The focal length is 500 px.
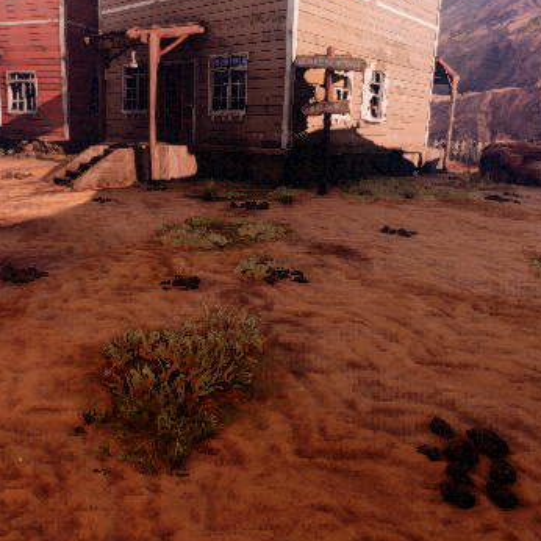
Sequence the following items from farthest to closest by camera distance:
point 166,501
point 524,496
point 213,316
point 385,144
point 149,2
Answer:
point 385,144 > point 149,2 > point 213,316 > point 524,496 > point 166,501

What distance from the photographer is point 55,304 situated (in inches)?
173

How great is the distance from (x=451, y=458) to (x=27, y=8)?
1983 cm

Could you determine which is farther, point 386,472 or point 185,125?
point 185,125

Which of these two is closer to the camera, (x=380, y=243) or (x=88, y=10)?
(x=380, y=243)

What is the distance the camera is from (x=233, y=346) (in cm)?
359

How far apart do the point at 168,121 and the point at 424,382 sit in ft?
43.9

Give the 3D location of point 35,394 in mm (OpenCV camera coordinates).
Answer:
(-1412, 734, 2999)

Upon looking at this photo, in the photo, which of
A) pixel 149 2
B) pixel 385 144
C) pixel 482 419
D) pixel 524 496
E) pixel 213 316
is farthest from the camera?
pixel 385 144

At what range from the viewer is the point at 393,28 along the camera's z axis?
1449 centimetres

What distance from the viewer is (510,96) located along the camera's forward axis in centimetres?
2606

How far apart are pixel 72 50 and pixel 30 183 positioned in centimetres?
773

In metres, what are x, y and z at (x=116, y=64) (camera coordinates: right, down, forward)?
(-5.00, -6.66, 15.46)

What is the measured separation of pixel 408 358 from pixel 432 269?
2.67 metres

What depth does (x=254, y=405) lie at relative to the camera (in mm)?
3024

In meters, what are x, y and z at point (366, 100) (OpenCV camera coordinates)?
(2.72, -4.87, 14.05)

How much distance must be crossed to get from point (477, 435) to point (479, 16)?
154 ft

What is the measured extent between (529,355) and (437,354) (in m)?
0.72

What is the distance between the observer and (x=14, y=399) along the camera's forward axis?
2.96 meters

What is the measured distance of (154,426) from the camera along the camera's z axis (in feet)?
8.89

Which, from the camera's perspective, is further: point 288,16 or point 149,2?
point 149,2

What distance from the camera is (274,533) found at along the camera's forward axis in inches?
83.9

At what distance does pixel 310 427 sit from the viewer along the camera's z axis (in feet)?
9.33
